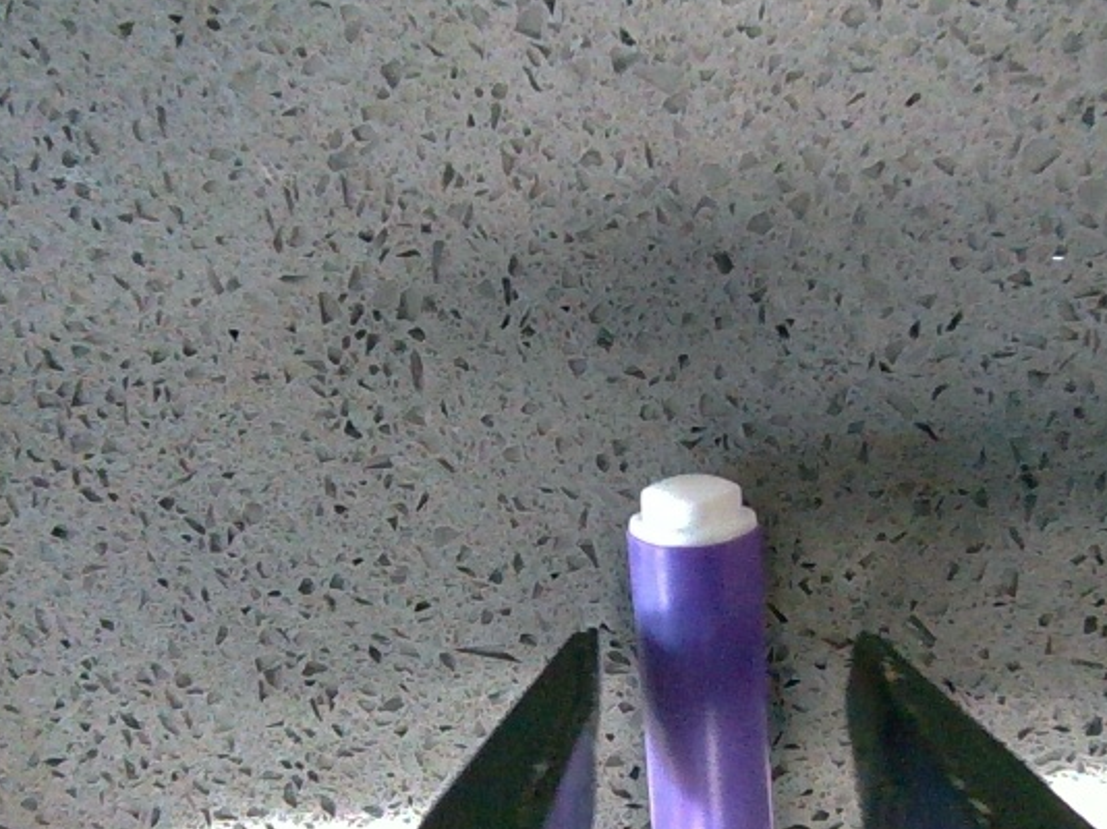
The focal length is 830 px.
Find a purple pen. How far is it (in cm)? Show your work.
Location: (695, 541)
Edges: (646, 730), (766, 723)
Size in pixels = √((766 − 646)² + (730 − 723)²) = 120 px
True size ≈ 1.4 cm
Depth = focal length × true size ÷ size in pixels = 830 × 1.4 ÷ 120 = 9.7 cm
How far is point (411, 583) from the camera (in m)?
0.107
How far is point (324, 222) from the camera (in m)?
0.100
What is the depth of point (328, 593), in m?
0.109
